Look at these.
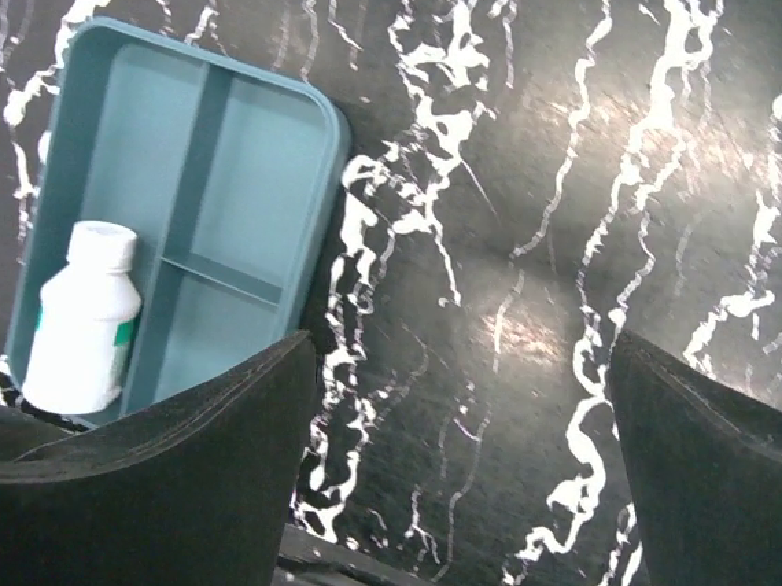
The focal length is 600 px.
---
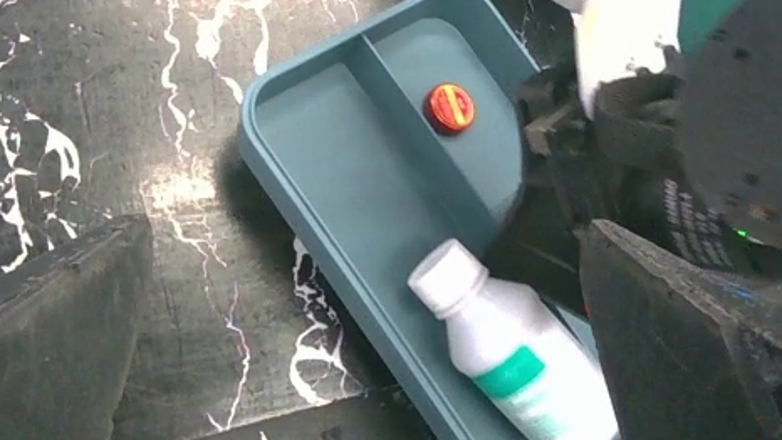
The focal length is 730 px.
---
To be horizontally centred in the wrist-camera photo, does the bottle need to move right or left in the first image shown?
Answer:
right
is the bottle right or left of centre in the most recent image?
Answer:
right
